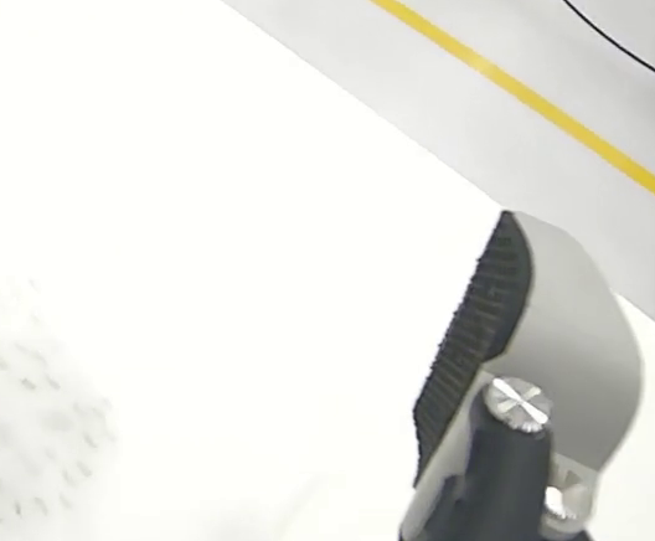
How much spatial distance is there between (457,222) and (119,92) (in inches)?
9.06

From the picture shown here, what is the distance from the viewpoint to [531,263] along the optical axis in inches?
3.79

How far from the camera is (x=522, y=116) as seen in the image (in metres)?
1.918

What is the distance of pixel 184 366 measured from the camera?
0.279m

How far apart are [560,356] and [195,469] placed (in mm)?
203

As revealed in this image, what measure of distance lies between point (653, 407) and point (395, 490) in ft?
0.604

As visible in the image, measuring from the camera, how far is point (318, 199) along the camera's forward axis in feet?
1.222

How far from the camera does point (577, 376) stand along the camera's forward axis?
0.090 meters

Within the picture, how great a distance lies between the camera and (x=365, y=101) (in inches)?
65.44

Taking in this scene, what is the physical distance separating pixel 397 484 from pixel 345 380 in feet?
0.172

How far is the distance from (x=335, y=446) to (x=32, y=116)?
0.240 m

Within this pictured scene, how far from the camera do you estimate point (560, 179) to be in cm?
181.3

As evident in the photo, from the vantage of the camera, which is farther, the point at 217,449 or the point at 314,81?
the point at 314,81

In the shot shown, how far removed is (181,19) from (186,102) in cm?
8.5

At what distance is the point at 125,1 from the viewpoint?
394 mm

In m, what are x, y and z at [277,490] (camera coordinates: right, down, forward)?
(-0.020, 0.096, 0.271)

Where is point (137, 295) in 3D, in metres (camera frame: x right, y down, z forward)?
(-0.090, 0.012, 0.286)

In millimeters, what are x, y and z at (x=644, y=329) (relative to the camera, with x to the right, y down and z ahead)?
(195, 35, 431)

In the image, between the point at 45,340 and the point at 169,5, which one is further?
the point at 169,5

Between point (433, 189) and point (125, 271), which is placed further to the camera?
point (433, 189)

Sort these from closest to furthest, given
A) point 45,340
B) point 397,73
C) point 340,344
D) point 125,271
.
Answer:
point 45,340, point 125,271, point 340,344, point 397,73

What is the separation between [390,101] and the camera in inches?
67.15

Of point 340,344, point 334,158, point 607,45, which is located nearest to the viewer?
point 340,344
